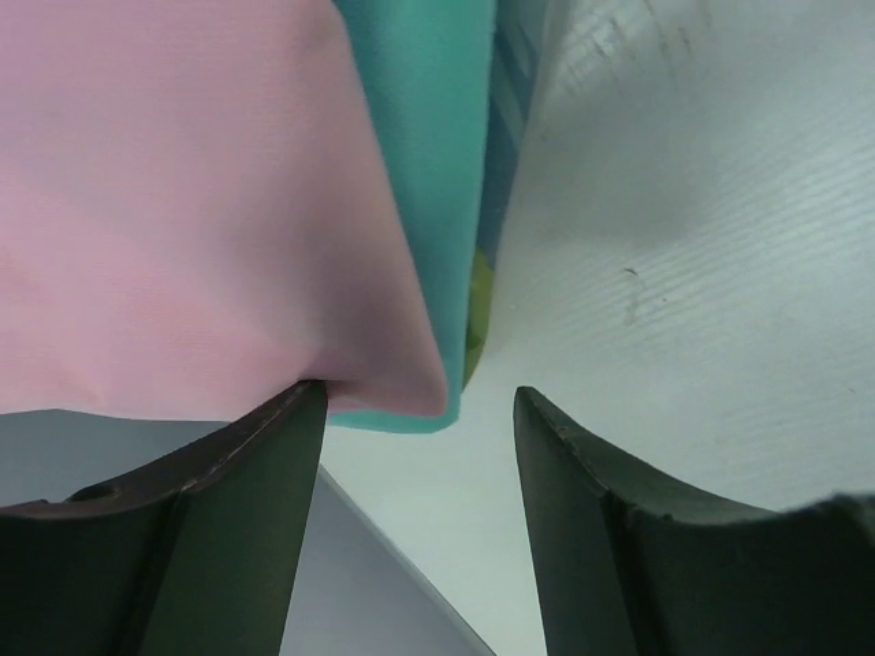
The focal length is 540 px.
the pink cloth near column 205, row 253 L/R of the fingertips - Left
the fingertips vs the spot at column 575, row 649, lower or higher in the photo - Higher
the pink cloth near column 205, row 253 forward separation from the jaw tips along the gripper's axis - 0.3 in
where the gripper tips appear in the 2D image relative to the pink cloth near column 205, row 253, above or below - Below
